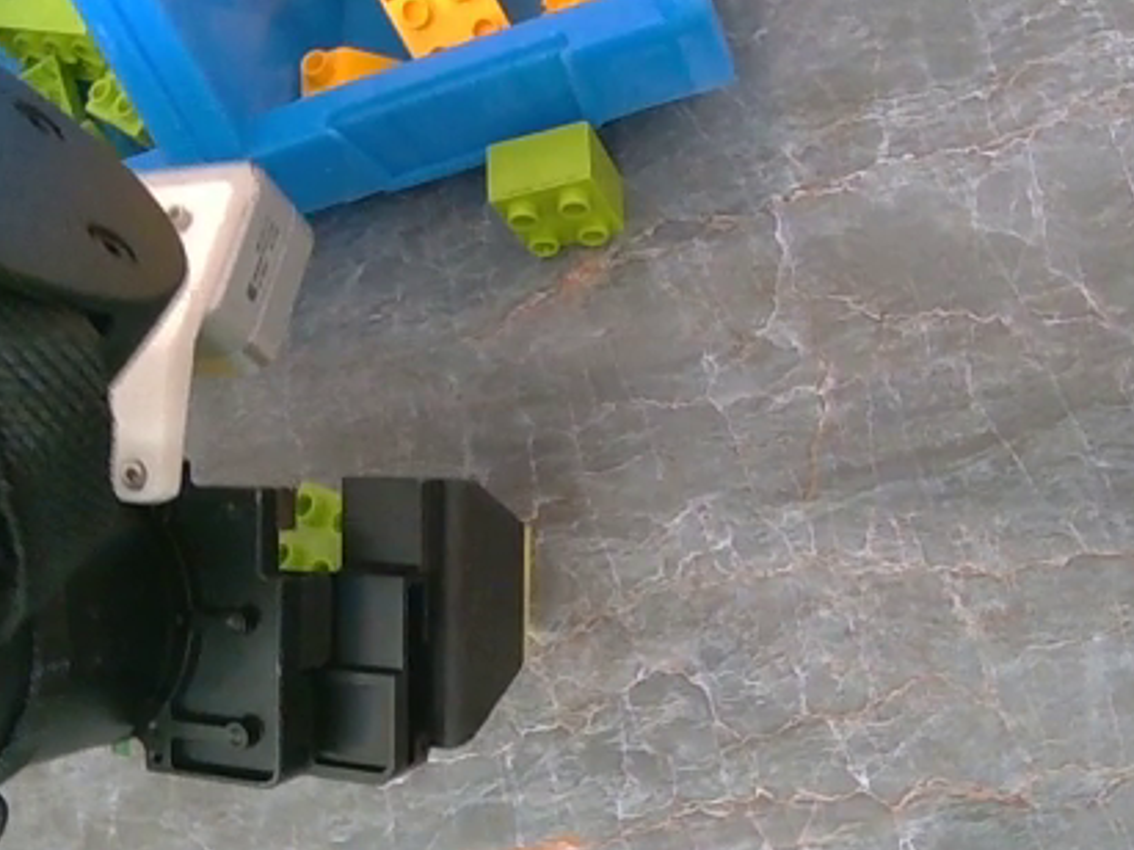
- What's the small green lego near column 558, row 186's width (millimetres)?
- 38 millimeters
